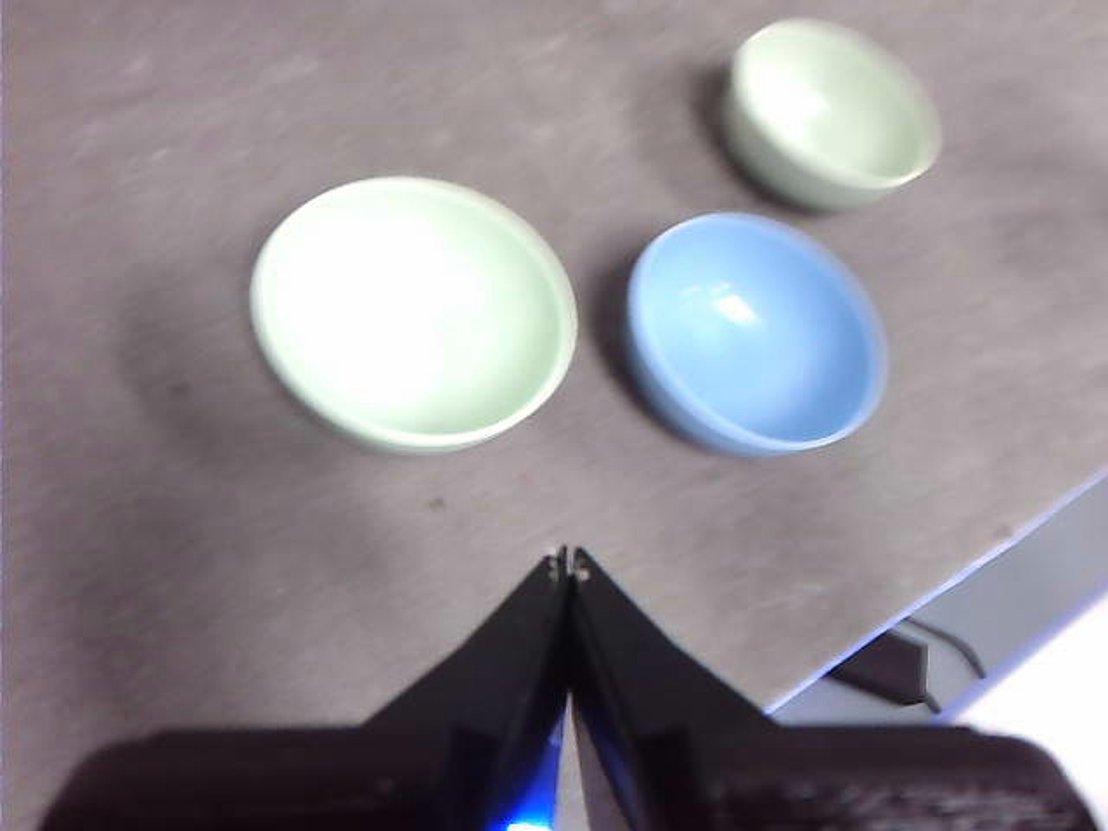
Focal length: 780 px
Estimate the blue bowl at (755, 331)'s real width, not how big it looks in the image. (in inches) 5.6 inches, roughly.
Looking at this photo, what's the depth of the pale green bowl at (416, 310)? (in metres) It's roughly 0.396 metres from the lens.
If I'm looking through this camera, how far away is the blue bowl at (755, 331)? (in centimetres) The camera is 45.2 centimetres from the blue bowl at (755, 331).
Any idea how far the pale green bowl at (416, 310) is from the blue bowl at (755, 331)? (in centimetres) Approximately 19.2 centimetres.
